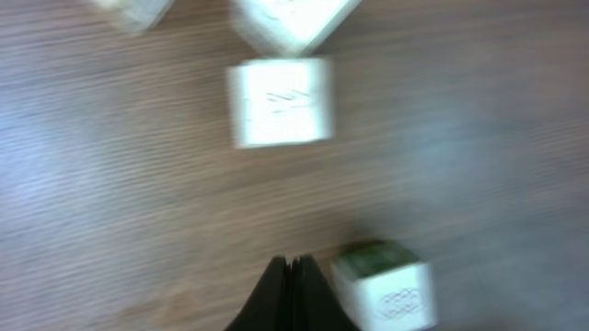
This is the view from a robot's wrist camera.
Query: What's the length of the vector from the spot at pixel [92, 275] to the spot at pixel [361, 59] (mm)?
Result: 157
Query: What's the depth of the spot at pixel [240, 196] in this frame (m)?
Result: 0.138
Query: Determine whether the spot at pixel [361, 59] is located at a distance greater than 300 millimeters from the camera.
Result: No
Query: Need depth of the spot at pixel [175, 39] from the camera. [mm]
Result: 128
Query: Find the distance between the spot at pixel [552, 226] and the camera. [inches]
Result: 6.8
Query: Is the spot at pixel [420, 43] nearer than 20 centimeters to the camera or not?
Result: Yes
